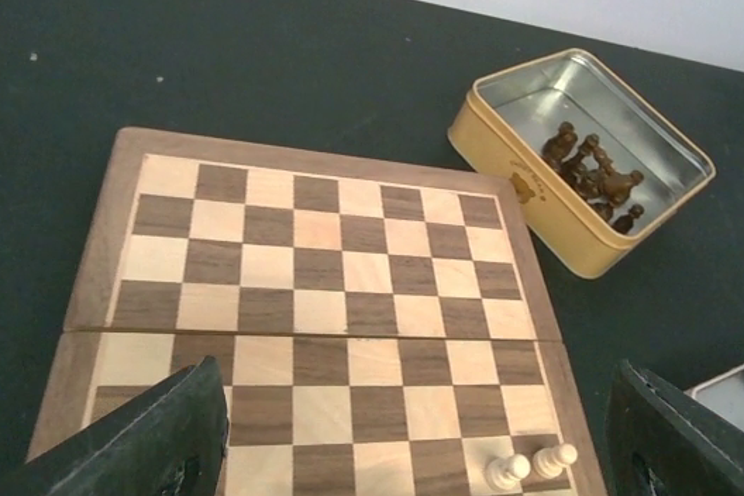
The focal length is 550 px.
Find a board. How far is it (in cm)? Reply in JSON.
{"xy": [364, 298], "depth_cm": 33.6}
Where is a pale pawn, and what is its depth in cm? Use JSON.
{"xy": [505, 474], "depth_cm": 28.1}
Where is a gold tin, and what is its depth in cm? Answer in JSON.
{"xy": [515, 107], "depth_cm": 54.7}
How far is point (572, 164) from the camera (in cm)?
49.6
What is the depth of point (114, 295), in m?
0.288
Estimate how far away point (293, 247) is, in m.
0.342
